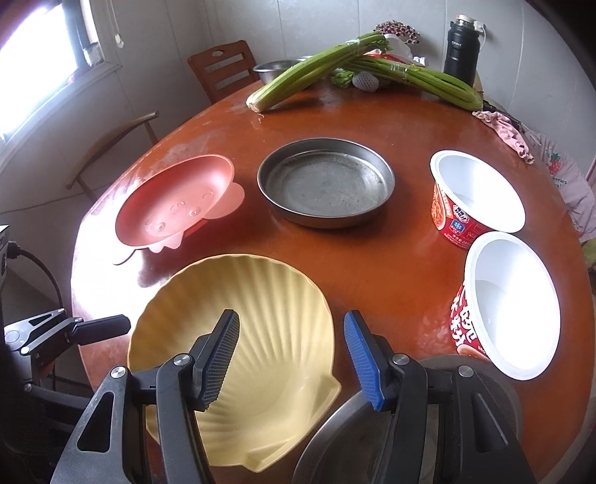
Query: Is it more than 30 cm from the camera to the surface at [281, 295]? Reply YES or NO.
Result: NO
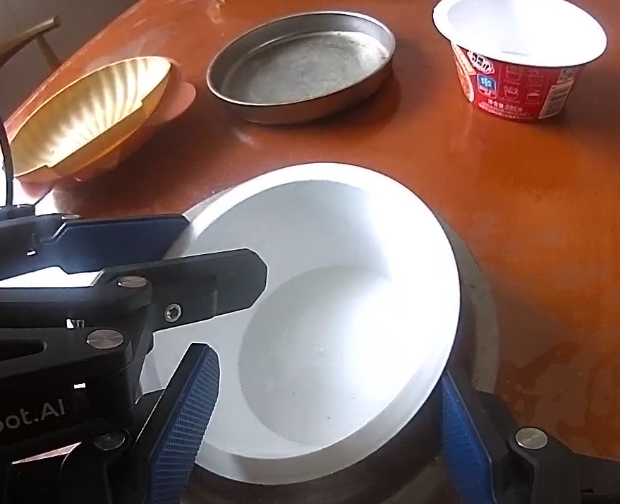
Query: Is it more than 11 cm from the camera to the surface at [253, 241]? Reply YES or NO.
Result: YES
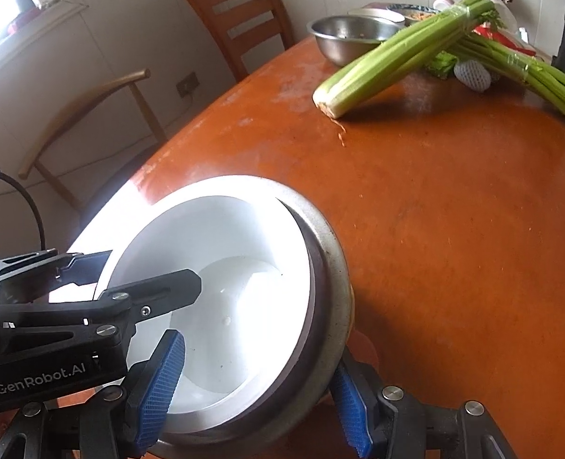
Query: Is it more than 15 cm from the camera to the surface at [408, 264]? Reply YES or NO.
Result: YES
